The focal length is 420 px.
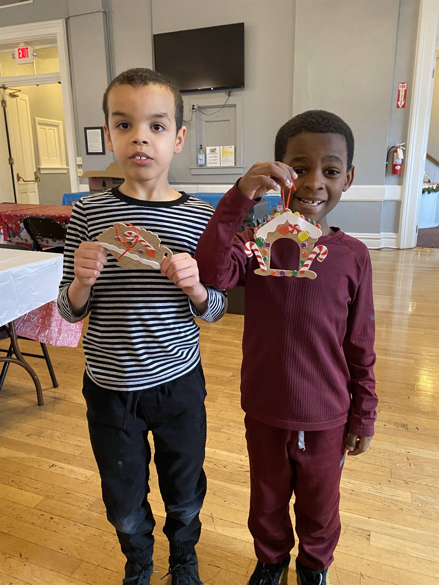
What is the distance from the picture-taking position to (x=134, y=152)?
2.60 ft

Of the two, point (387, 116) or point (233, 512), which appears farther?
point (387, 116)

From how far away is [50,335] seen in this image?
2.02 metres

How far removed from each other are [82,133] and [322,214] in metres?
5.84

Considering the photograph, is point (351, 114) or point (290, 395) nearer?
point (290, 395)

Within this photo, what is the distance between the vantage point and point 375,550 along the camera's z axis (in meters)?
1.19

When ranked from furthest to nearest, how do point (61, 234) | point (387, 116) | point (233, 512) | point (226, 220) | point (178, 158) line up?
point (178, 158)
point (387, 116)
point (61, 234)
point (233, 512)
point (226, 220)

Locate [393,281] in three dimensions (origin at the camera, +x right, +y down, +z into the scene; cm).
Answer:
(161, -10, 386)

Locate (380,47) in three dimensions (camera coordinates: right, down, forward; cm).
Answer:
(177, -269, 459)

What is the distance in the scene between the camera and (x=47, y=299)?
5.55 feet

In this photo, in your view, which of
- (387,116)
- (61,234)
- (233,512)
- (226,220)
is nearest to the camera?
(226,220)

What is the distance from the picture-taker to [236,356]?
2459 mm

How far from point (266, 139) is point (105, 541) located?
4.90m

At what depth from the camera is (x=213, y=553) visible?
1.18 meters

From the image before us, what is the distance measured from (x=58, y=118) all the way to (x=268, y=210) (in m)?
5.60

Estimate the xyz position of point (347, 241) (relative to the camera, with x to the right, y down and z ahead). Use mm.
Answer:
(264, -106, 864)

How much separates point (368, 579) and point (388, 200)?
4745 millimetres

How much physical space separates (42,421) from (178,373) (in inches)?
49.3

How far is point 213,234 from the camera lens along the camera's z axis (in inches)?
30.1

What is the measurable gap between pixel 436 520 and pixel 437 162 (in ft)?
24.9

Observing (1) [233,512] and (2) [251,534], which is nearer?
(2) [251,534]

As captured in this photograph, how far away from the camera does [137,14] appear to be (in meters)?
5.38

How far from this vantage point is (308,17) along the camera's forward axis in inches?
186
